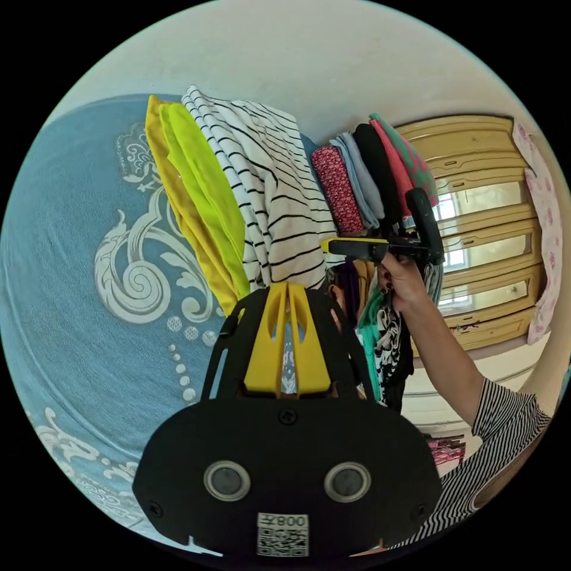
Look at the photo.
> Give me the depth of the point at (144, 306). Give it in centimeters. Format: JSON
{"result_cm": 16.5}
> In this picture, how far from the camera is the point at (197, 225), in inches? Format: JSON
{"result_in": 8.5}
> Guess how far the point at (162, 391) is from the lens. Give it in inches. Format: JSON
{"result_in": 6.3}
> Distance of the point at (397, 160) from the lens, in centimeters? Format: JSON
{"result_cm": 52.1}
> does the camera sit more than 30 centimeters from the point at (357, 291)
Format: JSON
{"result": true}
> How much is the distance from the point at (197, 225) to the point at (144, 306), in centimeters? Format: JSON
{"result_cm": 13.5}
